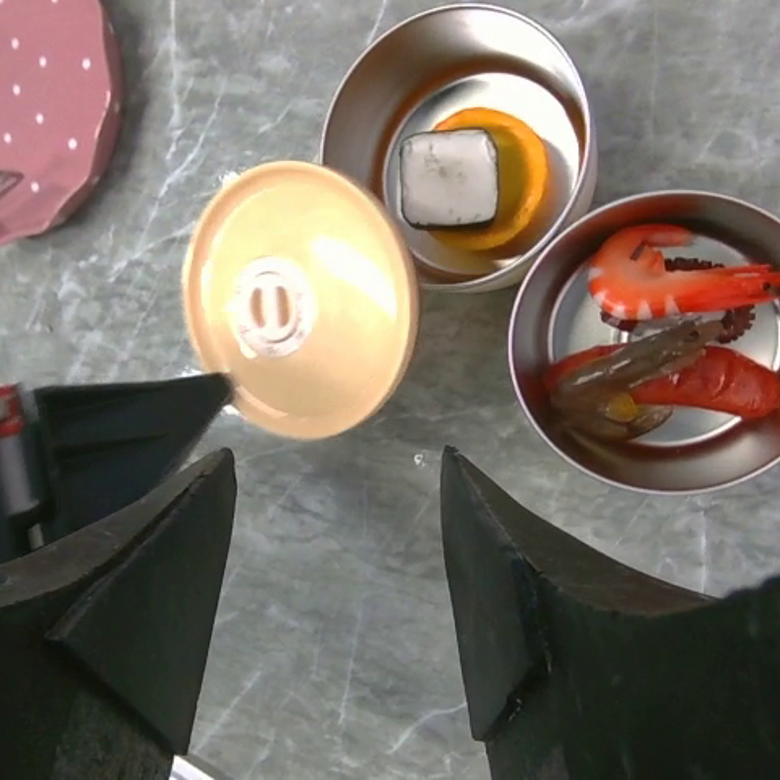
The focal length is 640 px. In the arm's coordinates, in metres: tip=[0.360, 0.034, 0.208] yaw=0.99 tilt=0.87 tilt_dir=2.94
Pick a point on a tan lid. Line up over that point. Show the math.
Tan lid: pixel (299, 277)
Where the gripper would land: (505, 392)
Gap right in the image ~ -0.063 m
Gap up in the image ~ 0.053 m
Image right, in the arm's axes = (cos(yaw), sin(yaw)) = (cos(0.99), sin(0.99)) = (0.549, 0.836)
Image up, in the arm's axes = (-sin(yaw), cos(yaw)) = (-0.836, 0.549)
Move = gap right * image right + gap up * image up = -0.063 * (0.549, 0.836) + 0.053 * (-0.836, 0.549) = (-0.079, -0.024) m
New position = tip + move = (0.360, 0.034) + (-0.079, -0.024) = (0.281, 0.010) m
Distance to move = sqrt((-0.079)**2 + (-0.024)**2) = 0.083 m
Lined up to begin with (within 0.02 m)? 0.083 >= 0.02, so no
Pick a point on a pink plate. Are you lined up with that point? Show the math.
Pink plate: pixel (17, 93)
Where the gripper would land: (505, 392)
Gap right in the image ~ -0.329 m
Gap up in the image ~ 0.191 m
Image right, in the arm's axes = (cos(yaw), sin(yaw)) = (cos(0.99), sin(0.99)) = (0.549, 0.836)
Image up, in the arm's axes = (-sin(yaw), cos(yaw)) = (-0.836, 0.549)
Move = gap right * image right + gap up * image up = -0.329 * (0.549, 0.836) + 0.191 * (-0.836, 0.549) = (-0.340, -0.170) m
New position = tip + move = (0.360, 0.034) + (-0.340, -0.170) = (0.020, -0.136) m
Distance to move = sqrt((-0.340)**2 + (-0.170)**2) = 0.380 m
Lined up (within 0.02 m)? 0.380 >= 0.02, so no
